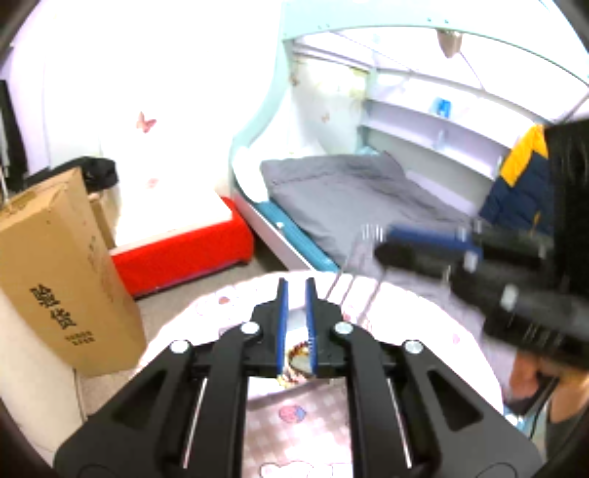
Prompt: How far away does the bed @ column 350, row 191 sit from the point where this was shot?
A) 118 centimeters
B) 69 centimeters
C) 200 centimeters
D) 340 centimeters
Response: A) 118 centimeters

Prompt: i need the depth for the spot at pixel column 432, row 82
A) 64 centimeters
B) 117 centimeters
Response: B) 117 centimeters

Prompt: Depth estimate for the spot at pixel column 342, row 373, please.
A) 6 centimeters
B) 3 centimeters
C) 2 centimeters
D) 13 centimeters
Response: A) 6 centimeters

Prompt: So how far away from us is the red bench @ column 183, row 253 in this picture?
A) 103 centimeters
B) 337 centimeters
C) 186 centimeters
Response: A) 103 centimeters

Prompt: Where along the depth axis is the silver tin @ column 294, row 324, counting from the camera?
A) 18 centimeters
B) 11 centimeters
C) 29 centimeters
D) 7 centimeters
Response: C) 29 centimeters

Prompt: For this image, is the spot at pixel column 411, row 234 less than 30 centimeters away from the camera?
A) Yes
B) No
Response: A) Yes

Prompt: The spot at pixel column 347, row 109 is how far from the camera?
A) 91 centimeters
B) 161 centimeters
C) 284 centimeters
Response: B) 161 centimeters

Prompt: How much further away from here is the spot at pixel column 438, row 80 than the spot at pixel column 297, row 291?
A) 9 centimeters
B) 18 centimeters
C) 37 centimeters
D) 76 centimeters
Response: D) 76 centimeters

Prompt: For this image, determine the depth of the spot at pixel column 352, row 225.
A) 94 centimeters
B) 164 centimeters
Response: A) 94 centimeters

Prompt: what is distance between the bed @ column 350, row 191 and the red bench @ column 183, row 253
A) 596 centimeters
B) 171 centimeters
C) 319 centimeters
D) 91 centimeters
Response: D) 91 centimeters

